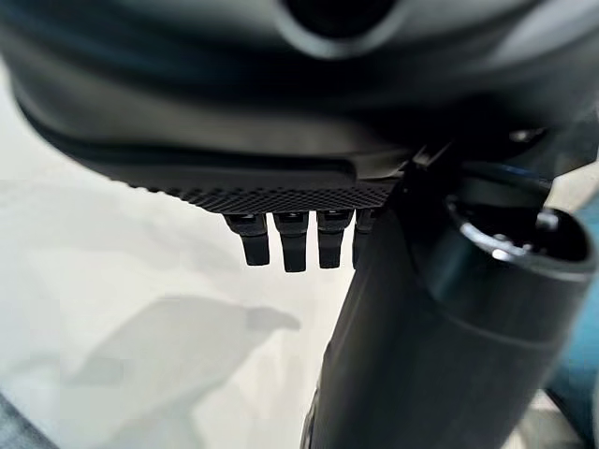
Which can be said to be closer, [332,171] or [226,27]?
[226,27]

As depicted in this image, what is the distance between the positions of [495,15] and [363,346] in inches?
2.41

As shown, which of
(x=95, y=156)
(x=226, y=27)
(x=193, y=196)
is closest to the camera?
(x=226, y=27)

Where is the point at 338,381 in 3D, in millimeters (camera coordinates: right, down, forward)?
(6, 36, 70)

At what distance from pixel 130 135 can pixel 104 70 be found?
1.3 centimetres

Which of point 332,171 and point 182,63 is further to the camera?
point 332,171

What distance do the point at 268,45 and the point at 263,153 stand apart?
23 millimetres

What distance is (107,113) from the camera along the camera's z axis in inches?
1.99

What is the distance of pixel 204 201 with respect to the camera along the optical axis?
86mm

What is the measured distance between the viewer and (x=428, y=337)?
0.169ft

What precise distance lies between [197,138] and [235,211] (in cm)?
4.2

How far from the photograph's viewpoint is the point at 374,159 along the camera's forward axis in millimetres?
62

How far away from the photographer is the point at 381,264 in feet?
0.204

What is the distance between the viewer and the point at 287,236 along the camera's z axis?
14.5cm

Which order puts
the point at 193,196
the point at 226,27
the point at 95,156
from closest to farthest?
1. the point at 226,27
2. the point at 95,156
3. the point at 193,196

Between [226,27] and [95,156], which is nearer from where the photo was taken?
[226,27]

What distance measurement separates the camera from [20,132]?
0.165 m

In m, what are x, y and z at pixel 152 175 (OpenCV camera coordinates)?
(-0.037, -0.014, 0.065)

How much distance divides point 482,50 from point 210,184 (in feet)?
0.200

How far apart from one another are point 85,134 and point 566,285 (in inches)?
3.42

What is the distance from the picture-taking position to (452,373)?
2.00 inches

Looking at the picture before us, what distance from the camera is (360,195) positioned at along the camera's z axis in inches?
3.17

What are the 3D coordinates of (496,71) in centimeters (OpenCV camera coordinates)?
(2.8, -2.5, 4.3)
